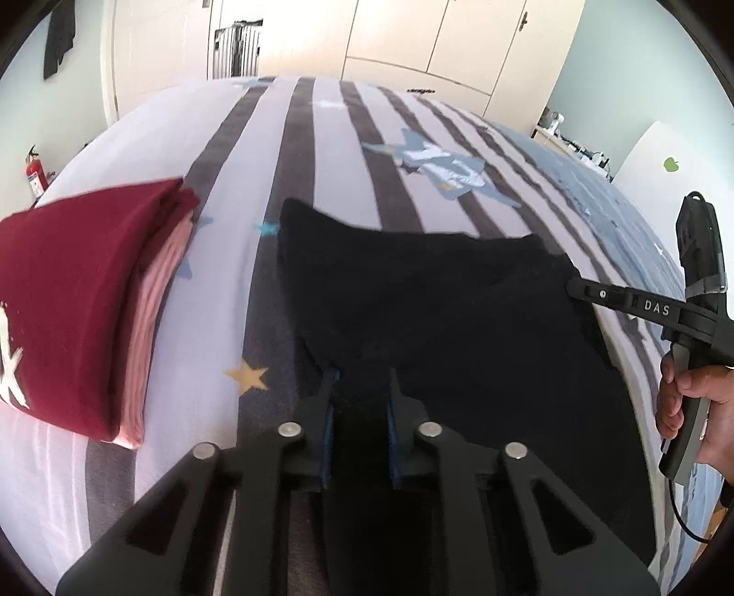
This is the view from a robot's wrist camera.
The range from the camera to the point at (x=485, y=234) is 9 inches.
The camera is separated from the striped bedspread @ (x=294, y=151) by 10 inches.
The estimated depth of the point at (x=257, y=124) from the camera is 11 inches.
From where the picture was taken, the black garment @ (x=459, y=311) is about 6 inches away.
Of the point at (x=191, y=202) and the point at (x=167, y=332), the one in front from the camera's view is the point at (x=167, y=332).
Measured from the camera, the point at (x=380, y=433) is 4 inches away.
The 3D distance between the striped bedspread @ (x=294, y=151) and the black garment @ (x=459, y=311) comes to 9 inches.
